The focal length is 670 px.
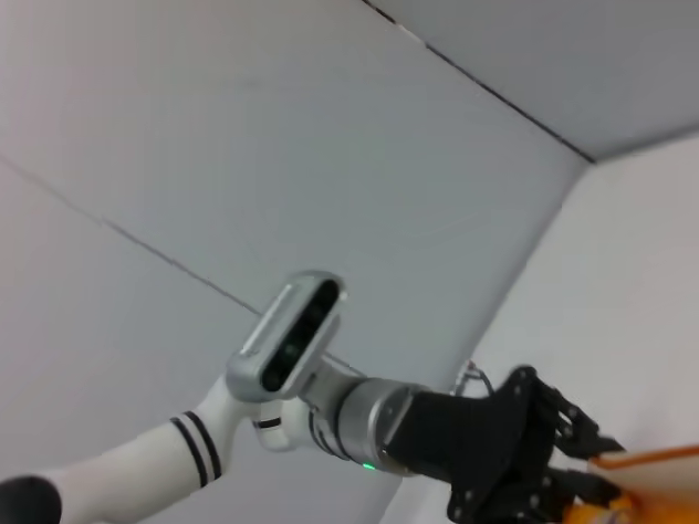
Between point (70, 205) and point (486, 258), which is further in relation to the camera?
point (486, 258)

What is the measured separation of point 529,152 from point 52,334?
65.6 cm

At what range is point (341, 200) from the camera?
0.874 meters

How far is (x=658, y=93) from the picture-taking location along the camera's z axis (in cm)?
72.5

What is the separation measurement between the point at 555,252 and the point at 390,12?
377 millimetres

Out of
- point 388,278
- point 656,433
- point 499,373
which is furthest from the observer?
point 388,278

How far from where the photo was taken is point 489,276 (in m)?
0.911

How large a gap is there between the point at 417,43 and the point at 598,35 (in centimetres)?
26.8

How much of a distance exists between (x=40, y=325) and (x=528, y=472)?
636mm

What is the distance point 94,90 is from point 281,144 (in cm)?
23.0

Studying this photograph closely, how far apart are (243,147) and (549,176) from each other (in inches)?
16.53

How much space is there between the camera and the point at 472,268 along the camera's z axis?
0.907 metres

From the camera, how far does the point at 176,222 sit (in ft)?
2.724

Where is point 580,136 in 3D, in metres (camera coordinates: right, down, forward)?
(0.305, -0.166, 0.890)

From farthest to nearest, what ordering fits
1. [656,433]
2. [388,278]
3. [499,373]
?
[388,278] > [499,373] > [656,433]

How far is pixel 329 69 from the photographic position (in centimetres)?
87.5

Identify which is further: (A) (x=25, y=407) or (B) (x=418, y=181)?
(B) (x=418, y=181)

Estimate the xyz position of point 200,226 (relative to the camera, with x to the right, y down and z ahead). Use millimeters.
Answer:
(-185, -45, 836)

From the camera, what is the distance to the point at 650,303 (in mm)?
576

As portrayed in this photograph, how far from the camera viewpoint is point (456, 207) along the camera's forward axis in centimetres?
90.5

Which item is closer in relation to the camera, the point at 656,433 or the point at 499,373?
the point at 656,433

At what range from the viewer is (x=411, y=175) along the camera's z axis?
0.894 meters

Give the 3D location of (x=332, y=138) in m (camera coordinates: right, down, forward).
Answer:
(-0.022, -0.161, 0.874)
